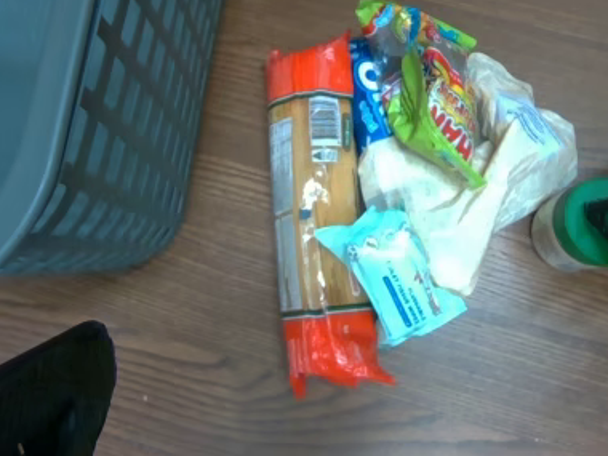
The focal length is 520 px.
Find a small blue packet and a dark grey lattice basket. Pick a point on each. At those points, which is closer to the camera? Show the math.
Small blue packet: at (376, 245), depth ≈ 39.4 cm
Dark grey lattice basket: at (15, 37), depth ≈ 50.3 cm
Depths: 39.4 < 50.3
Closer: small blue packet
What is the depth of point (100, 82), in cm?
25.7
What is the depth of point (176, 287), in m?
0.45
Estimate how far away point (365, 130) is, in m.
0.45
